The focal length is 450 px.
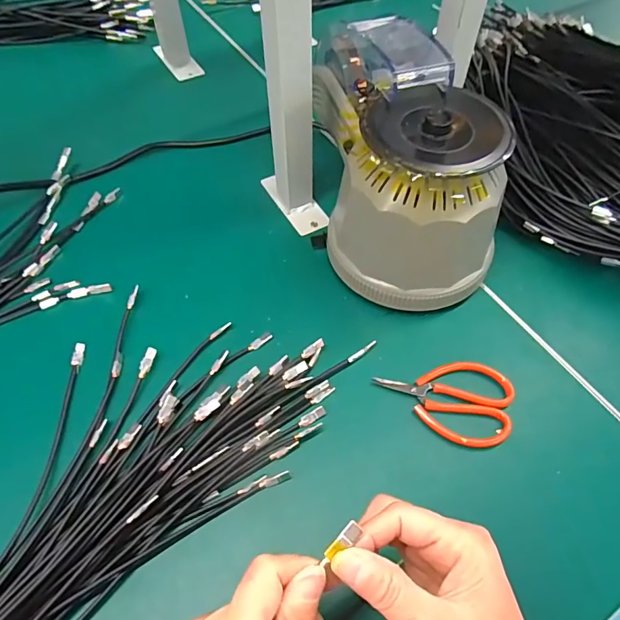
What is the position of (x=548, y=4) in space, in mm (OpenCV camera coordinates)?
(633, -807, 1229)

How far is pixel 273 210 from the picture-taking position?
0.510 m

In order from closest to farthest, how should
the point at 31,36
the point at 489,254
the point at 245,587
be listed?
the point at 245,587
the point at 489,254
the point at 31,36

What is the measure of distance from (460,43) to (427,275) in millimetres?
243

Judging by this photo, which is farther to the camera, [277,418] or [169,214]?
[169,214]

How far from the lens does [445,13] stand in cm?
44.7

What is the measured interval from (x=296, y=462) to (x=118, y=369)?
0.582 ft

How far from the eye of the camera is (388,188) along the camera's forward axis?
1.184ft

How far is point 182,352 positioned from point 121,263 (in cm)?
13.0

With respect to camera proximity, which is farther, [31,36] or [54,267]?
[31,36]

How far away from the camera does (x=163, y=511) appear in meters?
0.326

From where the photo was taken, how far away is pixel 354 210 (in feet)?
1.280

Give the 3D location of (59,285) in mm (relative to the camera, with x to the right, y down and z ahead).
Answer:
(-236, -22, 442)

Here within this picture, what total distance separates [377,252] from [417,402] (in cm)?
13.4

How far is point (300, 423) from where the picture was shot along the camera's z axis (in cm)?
36.8

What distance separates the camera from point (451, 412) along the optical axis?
1.221 ft

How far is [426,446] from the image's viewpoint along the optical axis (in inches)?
14.05

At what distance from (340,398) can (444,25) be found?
373mm

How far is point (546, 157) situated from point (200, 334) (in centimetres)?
42.5

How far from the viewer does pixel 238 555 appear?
0.324 meters

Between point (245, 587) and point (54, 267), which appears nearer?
point (245, 587)

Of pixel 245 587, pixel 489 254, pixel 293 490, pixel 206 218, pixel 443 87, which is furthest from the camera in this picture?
pixel 206 218

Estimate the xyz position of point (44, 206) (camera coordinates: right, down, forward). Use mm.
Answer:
(-287, -111, 513)
